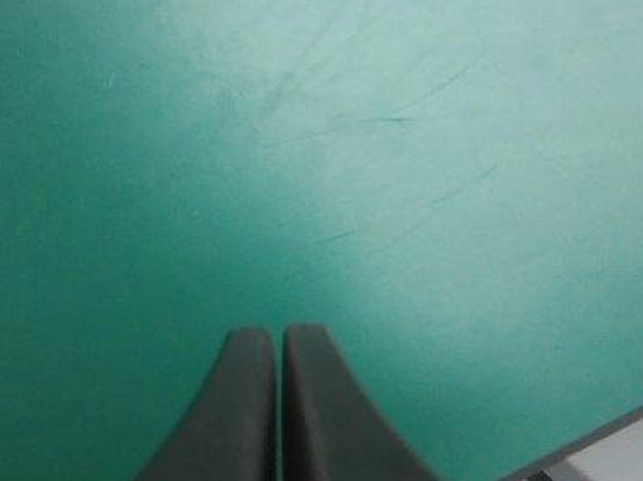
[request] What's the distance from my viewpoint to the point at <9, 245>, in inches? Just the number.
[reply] 8.1
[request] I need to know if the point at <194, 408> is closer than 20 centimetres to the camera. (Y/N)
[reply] Y
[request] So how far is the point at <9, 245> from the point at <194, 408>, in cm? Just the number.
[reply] 13.0
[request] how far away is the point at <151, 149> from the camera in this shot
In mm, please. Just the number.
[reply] 207
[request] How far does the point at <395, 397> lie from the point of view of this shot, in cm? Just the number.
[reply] 21.6
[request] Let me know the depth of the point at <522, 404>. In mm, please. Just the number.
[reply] 219
